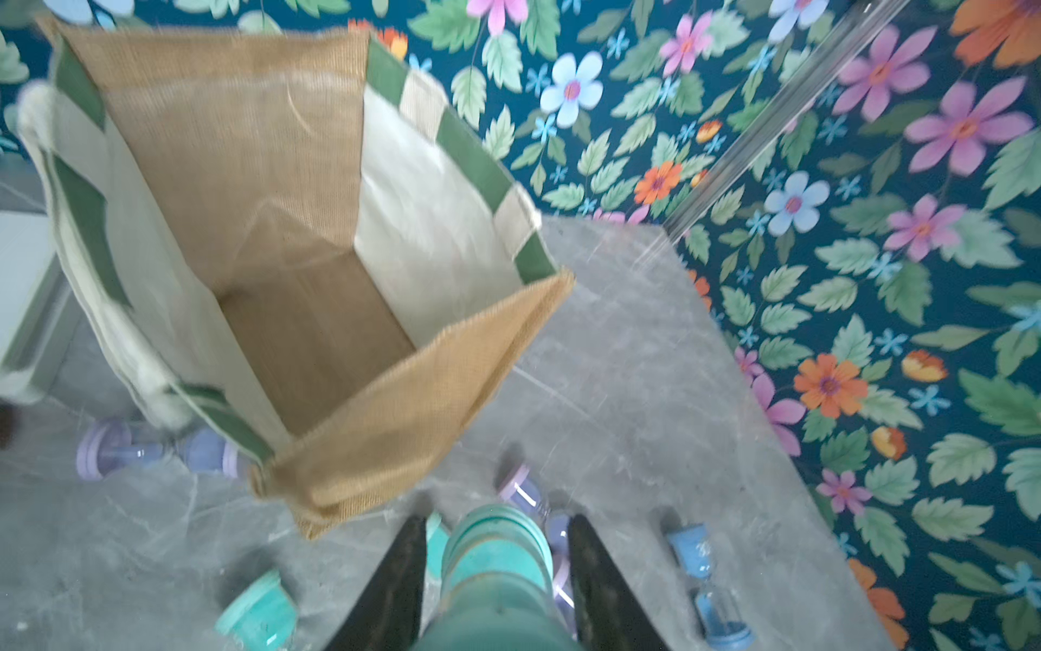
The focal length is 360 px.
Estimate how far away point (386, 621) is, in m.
0.061
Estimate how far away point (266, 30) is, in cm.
36.7
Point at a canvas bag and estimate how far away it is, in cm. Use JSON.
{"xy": [316, 279], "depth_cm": 42.0}
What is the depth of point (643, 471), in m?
0.447
